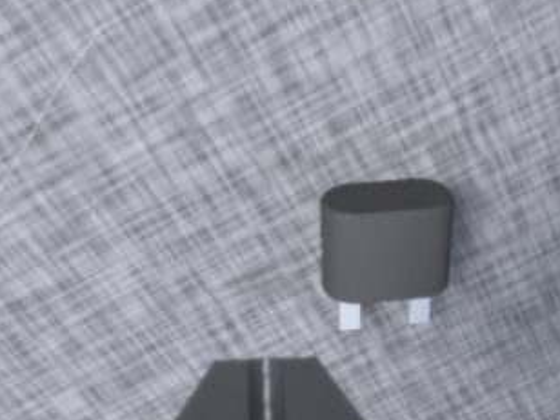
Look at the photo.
Q1. how far between the charger at (386, 244) and the point at (135, 257)
A. 4.7 centimetres B. 12.8 centimetres C. 7.8 centimetres
A1. C

Q2. How far off is the charger at (386, 244) from whoever took this picture?
A. 11.6 centimetres B. 23.8 centimetres C. 5.7 centimetres
A2. B

Q3. Is the separation between the point at (33, 368) and the camera under 40 centimetres?
A. No B. Yes
A3. B

Q4. how much farther is the point at (473, 373) compared to the point at (315, 131)
A. 8.5 centimetres B. 5.2 centimetres
A4. B

